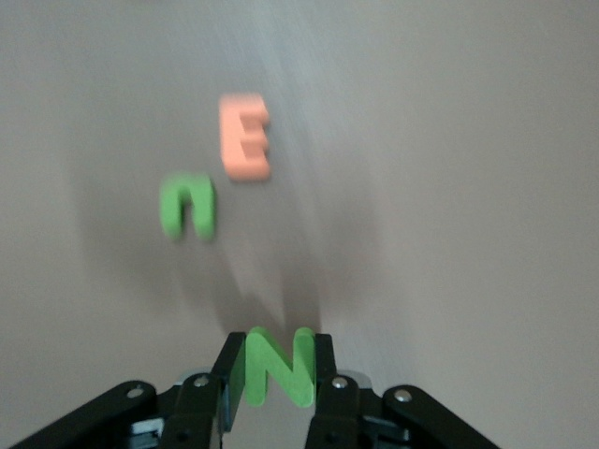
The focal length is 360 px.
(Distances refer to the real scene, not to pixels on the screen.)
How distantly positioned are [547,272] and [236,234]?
148 mm

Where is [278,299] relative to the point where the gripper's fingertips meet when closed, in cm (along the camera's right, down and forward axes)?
(-0.1, -2.9, 0.5)

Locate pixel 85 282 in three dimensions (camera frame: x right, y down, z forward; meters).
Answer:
(-0.101, 0.025, 0.167)

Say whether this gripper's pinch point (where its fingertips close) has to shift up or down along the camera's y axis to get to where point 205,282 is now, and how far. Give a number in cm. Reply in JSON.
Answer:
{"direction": "up", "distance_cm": 3.7}

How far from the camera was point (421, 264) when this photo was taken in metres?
0.17

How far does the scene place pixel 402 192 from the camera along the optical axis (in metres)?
0.17

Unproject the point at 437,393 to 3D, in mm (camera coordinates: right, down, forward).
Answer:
(65, 79, 172)

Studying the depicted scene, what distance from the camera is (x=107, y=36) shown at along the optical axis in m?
0.16

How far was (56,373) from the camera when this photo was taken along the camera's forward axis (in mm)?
169

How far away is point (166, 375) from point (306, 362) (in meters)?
0.07

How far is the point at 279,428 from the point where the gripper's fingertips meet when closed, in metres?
0.03

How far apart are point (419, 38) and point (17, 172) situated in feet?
0.64

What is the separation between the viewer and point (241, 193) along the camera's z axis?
0.545 ft

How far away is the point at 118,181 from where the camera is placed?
0.17 metres

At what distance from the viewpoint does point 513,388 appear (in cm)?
17.3

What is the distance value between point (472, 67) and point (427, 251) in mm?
87

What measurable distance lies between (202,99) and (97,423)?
130mm

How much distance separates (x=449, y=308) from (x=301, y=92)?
0.399ft

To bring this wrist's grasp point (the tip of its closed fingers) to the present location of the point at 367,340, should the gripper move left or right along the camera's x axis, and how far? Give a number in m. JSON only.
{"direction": "right", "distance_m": 0.041}

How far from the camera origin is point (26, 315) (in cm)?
16.8

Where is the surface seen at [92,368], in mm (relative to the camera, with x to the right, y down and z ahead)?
(-99, 66, 169)

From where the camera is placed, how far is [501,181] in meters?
0.17
